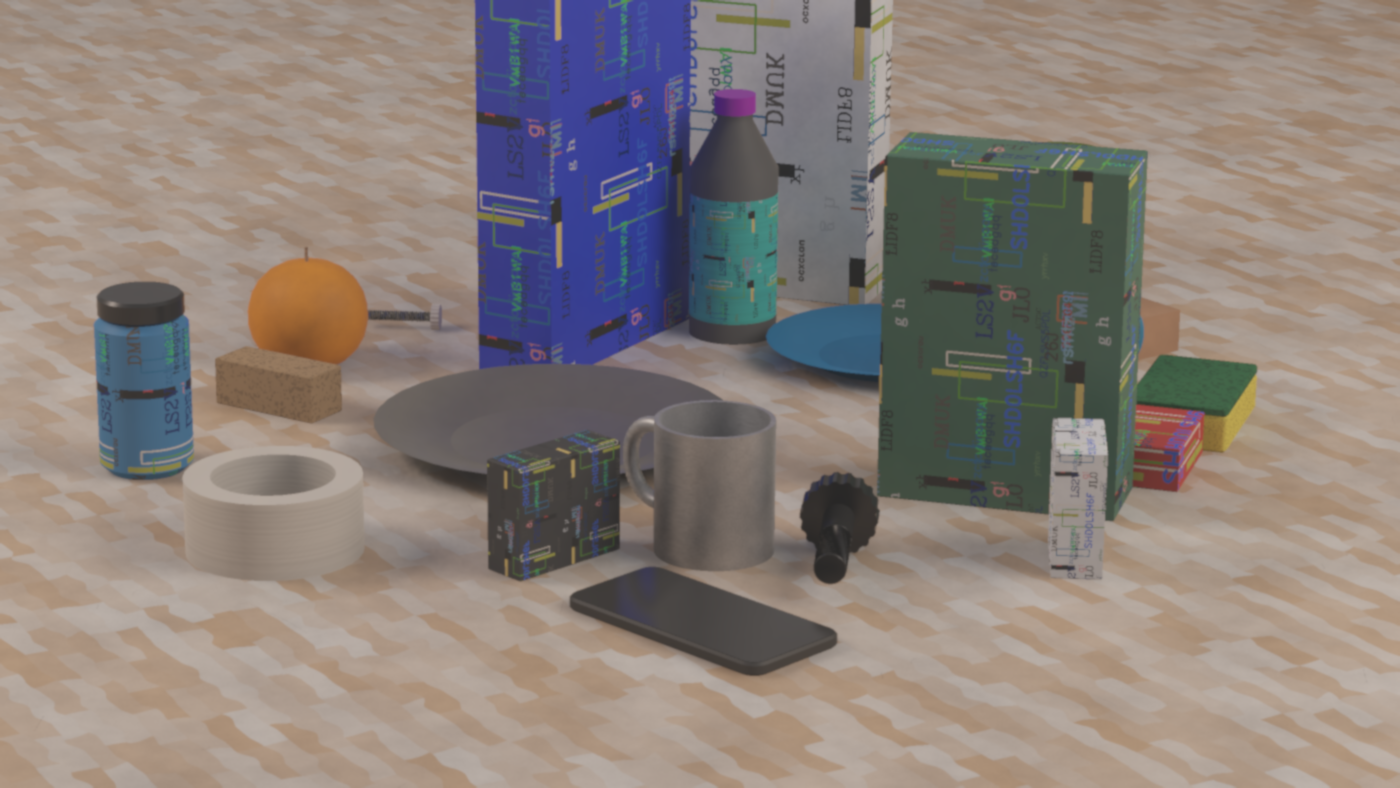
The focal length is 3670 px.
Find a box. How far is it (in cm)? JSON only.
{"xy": [1006, 315], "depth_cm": 227.0}
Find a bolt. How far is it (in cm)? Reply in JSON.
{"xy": [411, 316], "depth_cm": 266.4}
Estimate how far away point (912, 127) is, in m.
3.262
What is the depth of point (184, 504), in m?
2.207
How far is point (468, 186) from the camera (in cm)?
305.5
